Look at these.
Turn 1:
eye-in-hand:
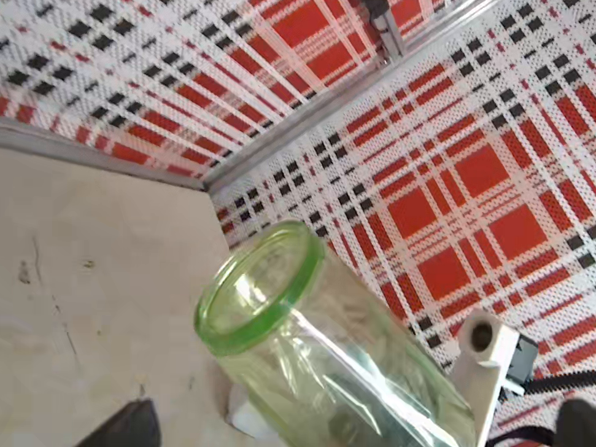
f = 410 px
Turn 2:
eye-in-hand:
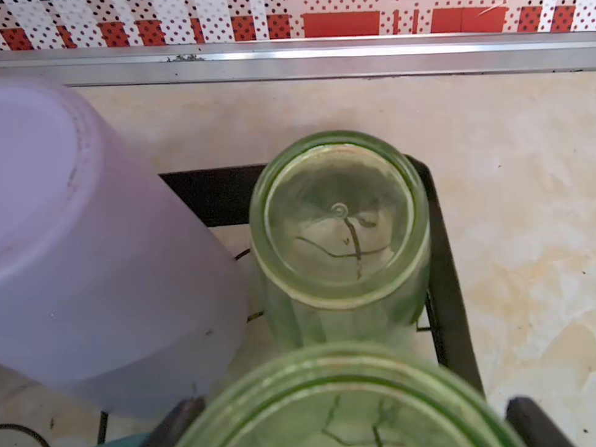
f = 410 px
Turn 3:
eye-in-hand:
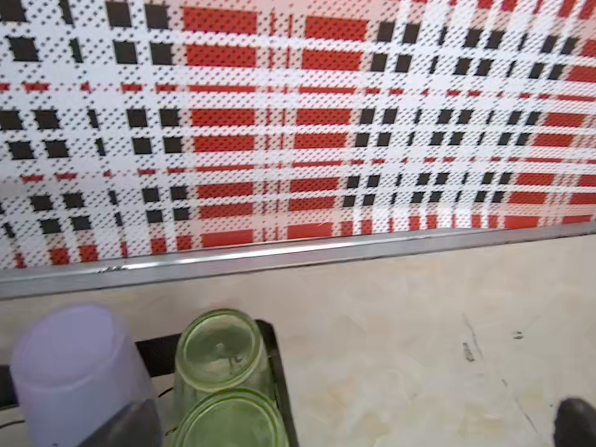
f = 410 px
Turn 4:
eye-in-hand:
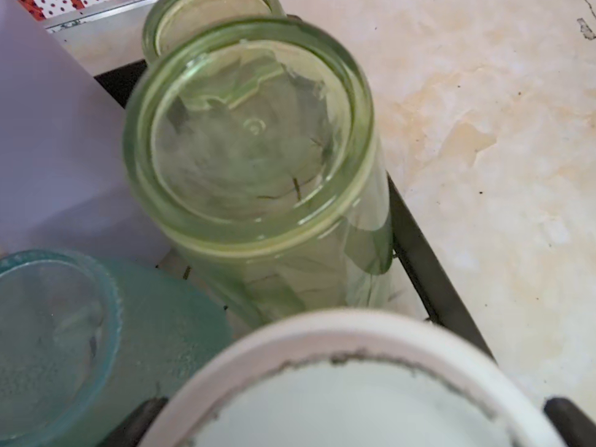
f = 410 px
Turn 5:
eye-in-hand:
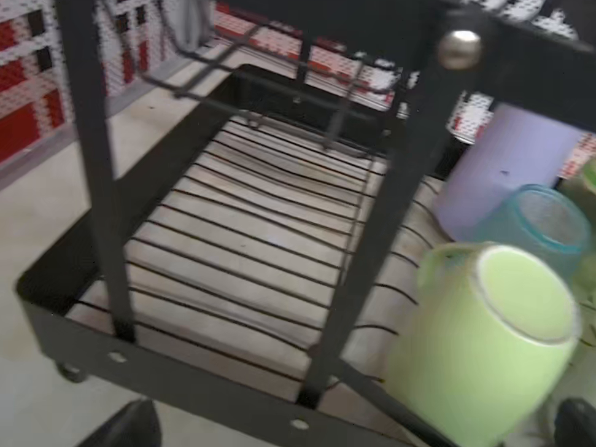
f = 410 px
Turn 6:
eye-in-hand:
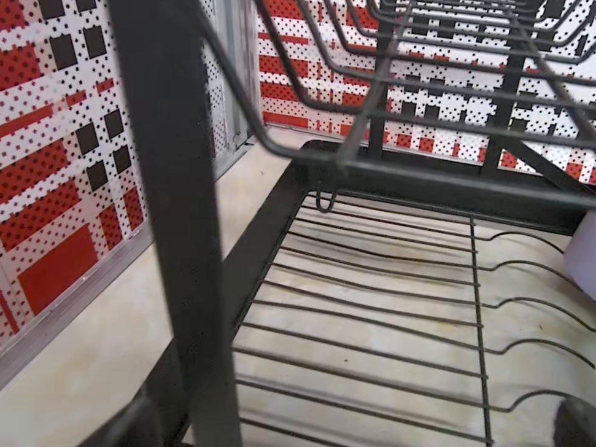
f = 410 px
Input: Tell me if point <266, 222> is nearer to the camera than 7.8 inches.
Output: Nope
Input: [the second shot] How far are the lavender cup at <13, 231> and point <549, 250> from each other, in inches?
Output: 10.5 inches
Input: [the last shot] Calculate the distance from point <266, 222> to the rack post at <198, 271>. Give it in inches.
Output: 9.1 inches
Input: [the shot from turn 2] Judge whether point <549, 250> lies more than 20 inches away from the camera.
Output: Nope
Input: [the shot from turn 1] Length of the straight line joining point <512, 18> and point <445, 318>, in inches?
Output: 20.3 inches
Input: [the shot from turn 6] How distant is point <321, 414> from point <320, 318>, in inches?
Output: 2.5 inches
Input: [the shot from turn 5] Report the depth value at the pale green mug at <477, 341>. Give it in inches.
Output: 7.8 inches
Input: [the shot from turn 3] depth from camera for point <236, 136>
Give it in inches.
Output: 19.3 inches
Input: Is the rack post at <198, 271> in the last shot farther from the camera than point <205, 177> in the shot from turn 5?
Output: Nope
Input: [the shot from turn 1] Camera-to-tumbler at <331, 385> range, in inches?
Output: 6.3 inches
